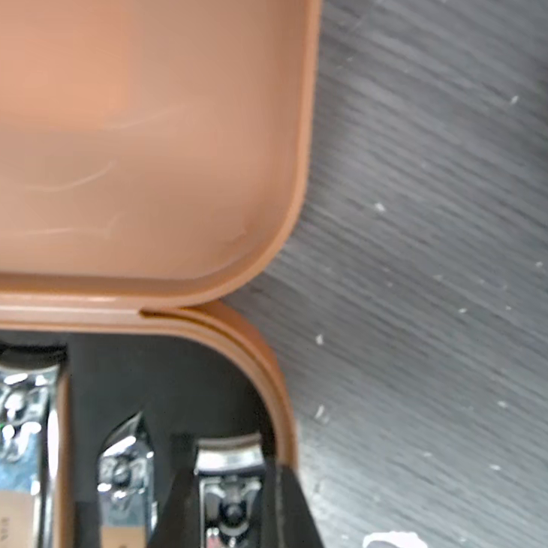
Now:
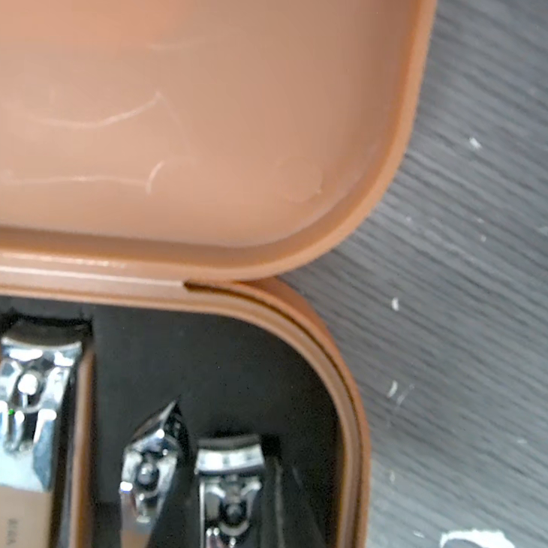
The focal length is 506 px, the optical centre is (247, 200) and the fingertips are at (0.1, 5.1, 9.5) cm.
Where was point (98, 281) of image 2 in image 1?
[69, 313]
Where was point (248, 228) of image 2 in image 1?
[188, 263]
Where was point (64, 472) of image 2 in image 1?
[46, 476]
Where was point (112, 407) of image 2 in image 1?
[86, 420]
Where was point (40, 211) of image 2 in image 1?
[19, 258]
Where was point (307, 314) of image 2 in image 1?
[246, 334]
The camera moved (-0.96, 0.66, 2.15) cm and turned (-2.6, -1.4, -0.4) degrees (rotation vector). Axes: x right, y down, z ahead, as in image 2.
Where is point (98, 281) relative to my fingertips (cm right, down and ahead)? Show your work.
Match in image 1: (69, 313)
Lens distortion: small, but non-square pixels can throw off triangulation
Estimated depth ≈ 8.2 cm
Right of the camera = (x - centre x) × depth / focal length = (98 - 247) × 8.2 / 506 = -2.4 cm
Down from the camera = (y - centre y) × depth / focal length = (281 - 200) × 8.2 / 506 = 1.3 cm
Offset = (right, down, depth) - fingertips = (-2.4, 1.3, 8.2) - (0.1, 5.1, 9.5) = (-2.5, -3.8, -1.3) cm
Between the fingers? no
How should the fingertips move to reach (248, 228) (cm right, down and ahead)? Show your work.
Match in image 1: (188, 263)
Lens distortion: small
Without the rotation = (188, 263) rotated by (2.6, 1.4, 0.4) degrees = (200, 239)
Shift in x = 200 - 248 = -48 px
Pixels from centre = 200 - 247 = -47 px
Depth = (focal length × move right - pixels from centre × move ahead) / shift = (506 × (-0.96) - (-47) × 2.15) / (-48) = (-485.76 - (-101.05)) / (-48) = -384.71 / (-48) = 8.0 cm
Right of the camera = (x - centre x) × depth / focal length = (248 - 247) × 8.0 / 506 = 0.0 cm
Down from the camera = (y - centre y) × depth / focal length = (228 - 200) × 8.0 / 506 = 0.4 cm
Offset = (right, down, depth) - fingertips = (0.0, 0.4, 8.0) - (0.1, 5.1, 9.5) = (-0.1, -4.7, -1.5) cm
Between the fingers? no
